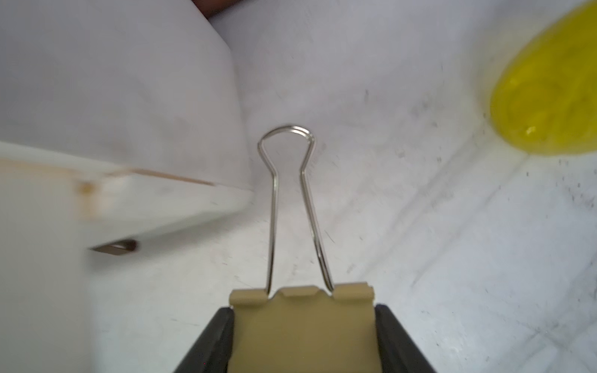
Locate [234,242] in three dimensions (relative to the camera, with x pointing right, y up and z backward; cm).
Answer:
(-6.9, -5.6, -27.3)

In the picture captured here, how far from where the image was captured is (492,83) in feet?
0.745

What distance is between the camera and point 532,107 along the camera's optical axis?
7.88 inches

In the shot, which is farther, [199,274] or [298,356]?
[199,274]

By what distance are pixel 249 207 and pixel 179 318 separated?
137mm

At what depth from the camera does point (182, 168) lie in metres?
0.165

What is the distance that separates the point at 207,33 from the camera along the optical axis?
0.244 meters

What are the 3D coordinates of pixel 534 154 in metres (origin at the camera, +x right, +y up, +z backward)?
(0.203, 0.026, -0.214)

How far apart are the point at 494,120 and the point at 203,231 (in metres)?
0.306

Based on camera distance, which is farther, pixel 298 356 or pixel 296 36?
pixel 296 36

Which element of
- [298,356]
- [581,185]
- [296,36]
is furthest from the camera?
[296,36]

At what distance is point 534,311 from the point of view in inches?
8.06

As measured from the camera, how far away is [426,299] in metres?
0.224

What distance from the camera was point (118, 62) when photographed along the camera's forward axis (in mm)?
133

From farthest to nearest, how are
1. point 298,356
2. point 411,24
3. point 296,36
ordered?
1. point 296,36
2. point 411,24
3. point 298,356

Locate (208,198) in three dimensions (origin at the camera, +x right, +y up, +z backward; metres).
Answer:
(-0.071, -0.009, -0.199)

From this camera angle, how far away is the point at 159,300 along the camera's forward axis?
0.942 ft

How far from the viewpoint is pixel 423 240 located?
22.9cm

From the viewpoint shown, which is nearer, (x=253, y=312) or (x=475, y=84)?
(x=253, y=312)

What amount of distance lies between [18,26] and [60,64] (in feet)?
0.050

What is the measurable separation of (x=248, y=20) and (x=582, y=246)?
1.249 ft

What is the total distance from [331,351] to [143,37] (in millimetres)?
190

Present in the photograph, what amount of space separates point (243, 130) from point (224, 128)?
4.1 cm
